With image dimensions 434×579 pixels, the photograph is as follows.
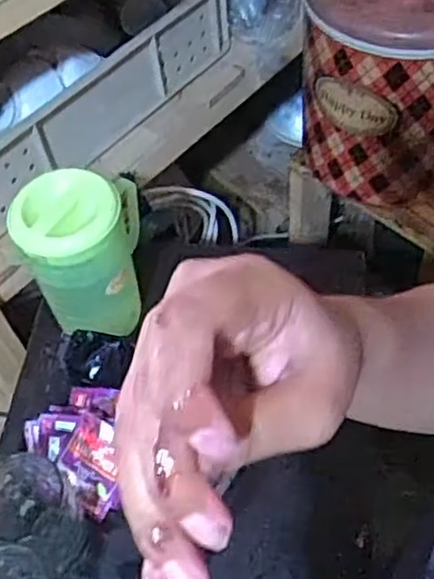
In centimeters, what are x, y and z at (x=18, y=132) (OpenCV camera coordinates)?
(-25.9, -20.5, 90.0)

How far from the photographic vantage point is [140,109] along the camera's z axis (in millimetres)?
1047

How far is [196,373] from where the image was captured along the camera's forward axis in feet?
0.585

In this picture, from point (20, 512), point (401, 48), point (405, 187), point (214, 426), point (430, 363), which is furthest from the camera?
point (405, 187)

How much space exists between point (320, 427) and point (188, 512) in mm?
55

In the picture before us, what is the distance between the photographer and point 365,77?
861 millimetres

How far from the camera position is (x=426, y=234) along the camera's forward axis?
1045 millimetres

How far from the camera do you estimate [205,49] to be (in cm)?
111.4

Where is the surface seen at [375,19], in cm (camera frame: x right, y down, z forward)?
(19.8, -33.7, 83.8)

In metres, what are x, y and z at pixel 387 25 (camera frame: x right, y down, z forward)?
(0.211, -0.328, 0.833)

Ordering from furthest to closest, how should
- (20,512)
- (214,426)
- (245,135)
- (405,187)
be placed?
1. (245,135)
2. (405,187)
3. (20,512)
4. (214,426)

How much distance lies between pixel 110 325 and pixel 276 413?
1.970 ft

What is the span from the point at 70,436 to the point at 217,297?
1.811 feet

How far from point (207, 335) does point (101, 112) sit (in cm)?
86.2

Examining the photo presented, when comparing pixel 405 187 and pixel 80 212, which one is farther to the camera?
pixel 405 187

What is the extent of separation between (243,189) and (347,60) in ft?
2.672

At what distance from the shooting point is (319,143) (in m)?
1.025

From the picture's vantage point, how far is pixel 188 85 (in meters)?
1.104

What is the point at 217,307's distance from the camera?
7.53 inches

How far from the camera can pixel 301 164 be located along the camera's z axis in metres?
1.114

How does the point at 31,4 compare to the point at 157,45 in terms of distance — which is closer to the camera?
the point at 31,4

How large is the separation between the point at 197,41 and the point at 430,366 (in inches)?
34.13

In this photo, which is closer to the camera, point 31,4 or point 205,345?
point 205,345
